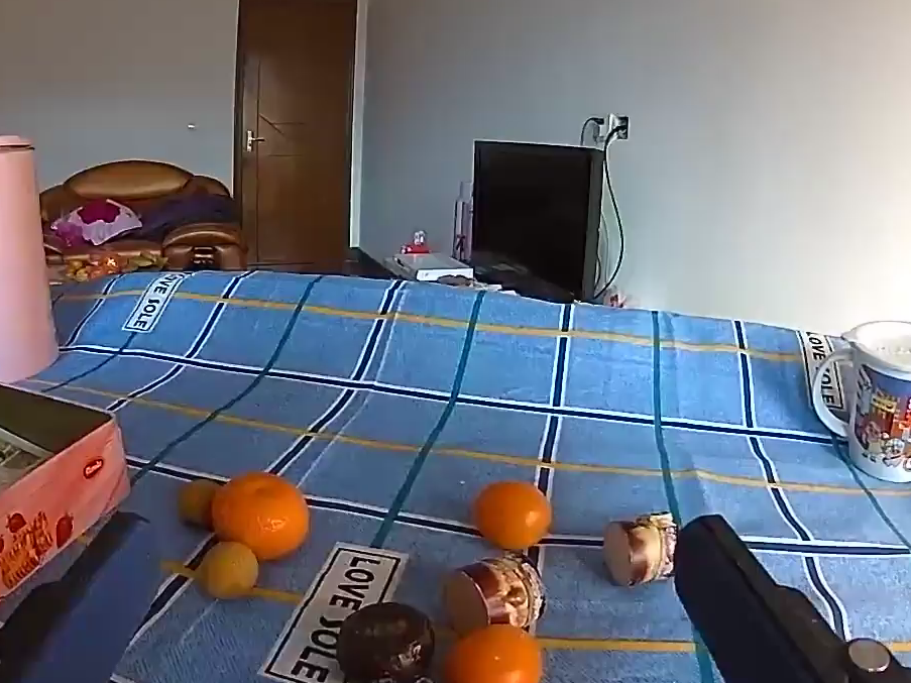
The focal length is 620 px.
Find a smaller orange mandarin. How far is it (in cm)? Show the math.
Pixel: (513, 514)
Edges: (471, 517), (551, 517)
Size in pixels = 551 - 471 = 80 px
Real size ≈ 4.0 cm
Distance = focal length · real size / size in pixels = 620 · 4.0 / 80 = 31.0 cm
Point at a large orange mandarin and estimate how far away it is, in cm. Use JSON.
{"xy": [260, 516], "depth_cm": 27.4}
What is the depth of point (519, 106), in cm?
229.2
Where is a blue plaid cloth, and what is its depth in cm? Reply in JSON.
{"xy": [611, 392], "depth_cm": 46.4}
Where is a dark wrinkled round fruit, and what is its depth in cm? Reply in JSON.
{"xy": [386, 645], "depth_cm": 20.9}
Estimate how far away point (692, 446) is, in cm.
40.3
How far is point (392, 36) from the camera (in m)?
3.681
